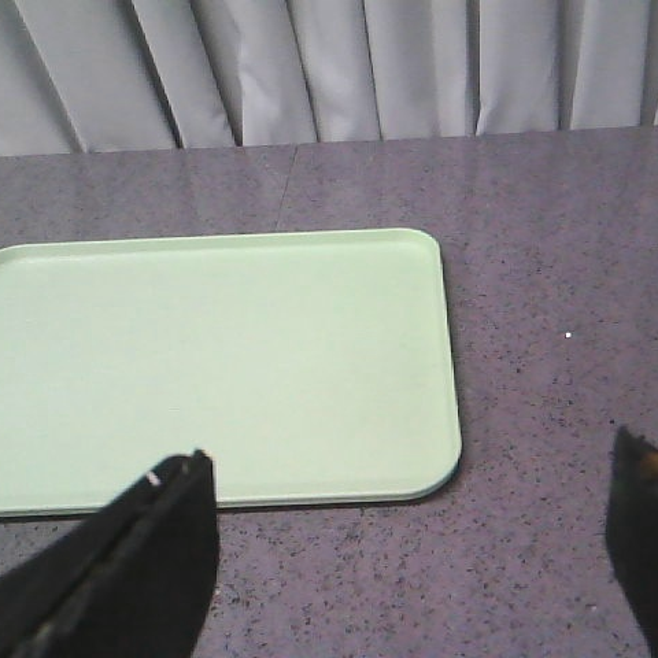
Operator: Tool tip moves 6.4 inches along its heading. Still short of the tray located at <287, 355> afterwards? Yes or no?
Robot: Yes.
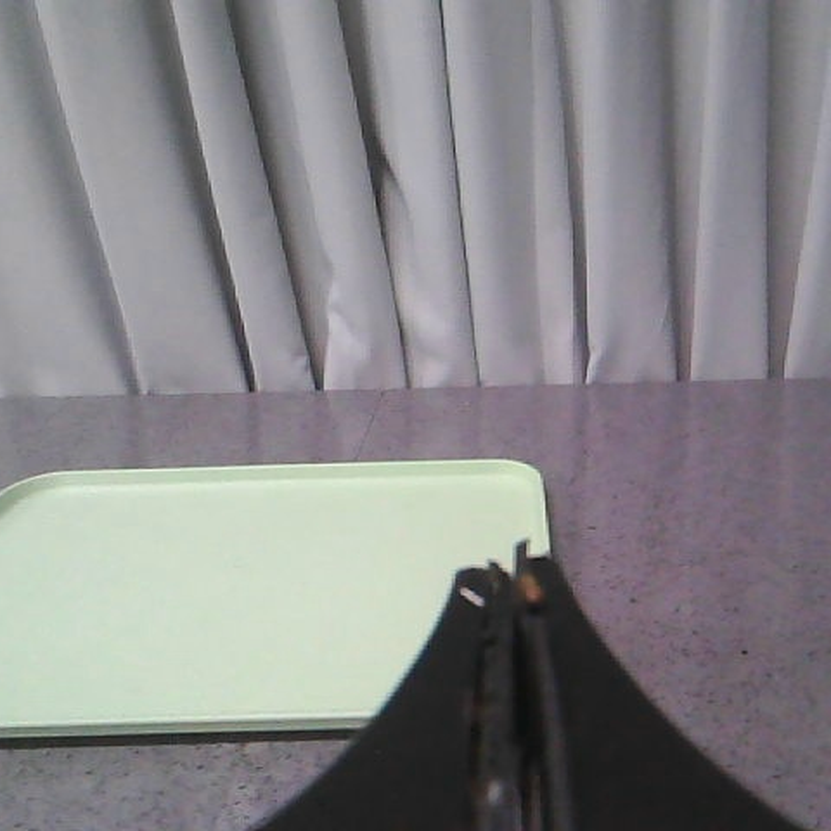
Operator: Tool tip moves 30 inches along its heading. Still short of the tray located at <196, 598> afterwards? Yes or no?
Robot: No.
